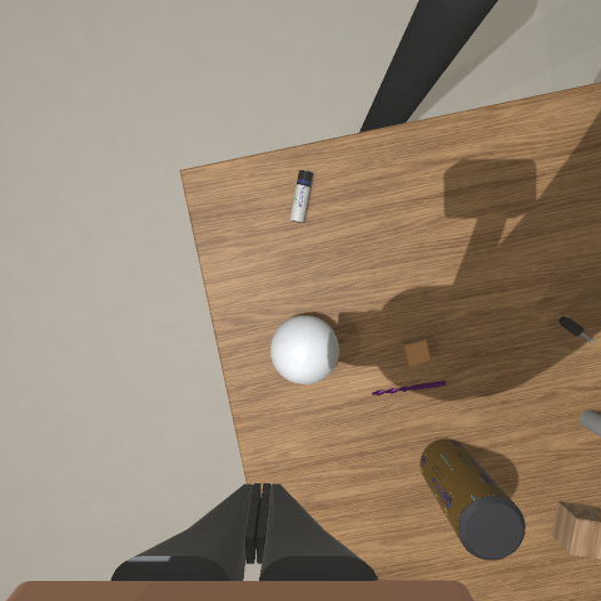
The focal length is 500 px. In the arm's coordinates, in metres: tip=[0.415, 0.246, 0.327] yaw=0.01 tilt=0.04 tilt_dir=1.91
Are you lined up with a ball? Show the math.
Ball: at (304, 349)
Spot straight below the gripper: (287, 343)
Gap right in the picture ≈ 0.016 m
Gap up in the picture ≈ -0.005 m
Picture right, in the arm's axes = (cos(yaw), sin(yaw)) = (cos(0.01), sin(0.01)) = (1.000, 0.010)
Picture up, in the arm's axes = (-sin(yaw), cos(yaw)) = (-0.010, 1.000)
Move = gap right × picture right + gap up × picture up = 0.016 × (1.000, 0.010) + (-0.005) × (-0.010, 1.000) = (0.016, -0.005) m
New position = tip + move = (0.415, 0.246) + (0.016, -0.005) = (0.431, 0.241) m
Distance to move = √(0.016² + (-0.005)²) = 0.017 m
Lined up (within 0.02 m)? 0.017 < 0.02, so yes
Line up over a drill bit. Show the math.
Drill bit: at (413, 387)
Spot straight below the gripper: (287, 343)
Gap right in the picture ≈ 0.128 m
Gap up in the picture ≈ -0.055 m
Picture right, in the arm's axes = (cos(yaw), sin(yaw)) = (cos(0.01), sin(0.01)) = (1.000, 0.010)
Picture up, in the arm's axes = (-sin(yaw), cos(yaw)) = (-0.010, 1.000)
Move = gap right × picture right + gap up × picture up = 0.128 × (1.000, 0.010) + (-0.055) × (-0.010, 1.000) = (0.129, -0.054) m
New position = tip + move = (0.415, 0.246) + (0.129, -0.054) = (0.544, 0.192) m
Distance to move = √(0.129² + (-0.054)²) = 0.140 m
Lined up already (within 0.02 m)? 0.140 ≥ 0.02, so no
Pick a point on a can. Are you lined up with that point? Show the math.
Can: at (472, 501)
Spot straight below the gripper: (287, 343)
Gap right in the picture ≈ 0.148 m
Gap up in the picture ≈ -0.115 m
Picture right, in the arm's axes = (cos(yaw), sin(yaw)) = (cos(0.01), sin(0.01)) = (1.000, 0.010)
Picture up, in the arm's axes = (-sin(yaw), cos(yaw)) = (-0.010, 1.000)
Move = gap right × picture right + gap up × picture up = 0.148 × (1.000, 0.010) + (-0.115) × (-0.010, 1.000) = (0.149, -0.114) m
New position = tip + move = (0.415, 0.246) + (0.149, -0.114) = (0.564, 0.132) m
Distance to move = √(0.149² + (-0.114)²) = 0.188 m
Lined up (within 0.02 m)? 0.188 ≥ 0.02, so no
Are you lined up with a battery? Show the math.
Battery: at (301, 195)
Spot straight below the gripper: (287, 343)
Gap right in the picture ≈ 0.013 m
Gap up in the picture ≈ 0.139 m
Picture right, in the arm's axes = (cos(yaw), sin(yaw)) = (cos(0.01), sin(0.01)) = (1.000, 0.010)
Picture up, in the arm's axes = (-sin(yaw), cos(yaw)) = (-0.010, 1.000)
Move = gap right × picture right + gap up × picture up = 0.013 × (1.000, 0.010) + 0.139 × (-0.010, 1.000) = (0.012, 0.139) m
New position = tip + move = (0.415, 0.246) + (0.012, 0.139) = (0.427, 0.385) m
Distance to move = √(0.012² + 0.139²) = 0.140 m
Lined up (within 0.02 m)? 0.140 ≥ 0.02, so no
